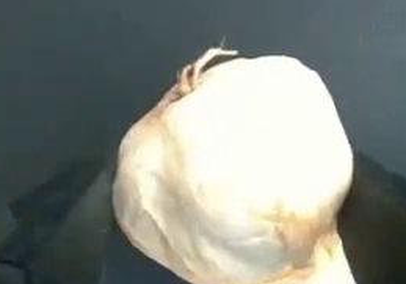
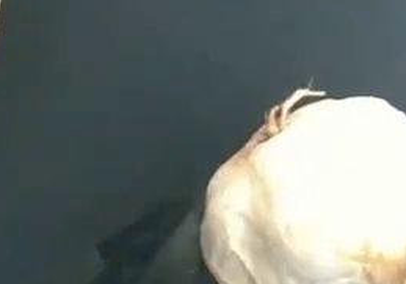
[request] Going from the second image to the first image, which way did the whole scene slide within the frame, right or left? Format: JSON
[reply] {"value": "left"}
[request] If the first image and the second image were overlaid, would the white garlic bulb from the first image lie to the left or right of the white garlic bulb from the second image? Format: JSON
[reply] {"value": "left"}
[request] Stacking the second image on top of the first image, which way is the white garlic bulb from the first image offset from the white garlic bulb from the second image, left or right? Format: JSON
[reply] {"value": "left"}
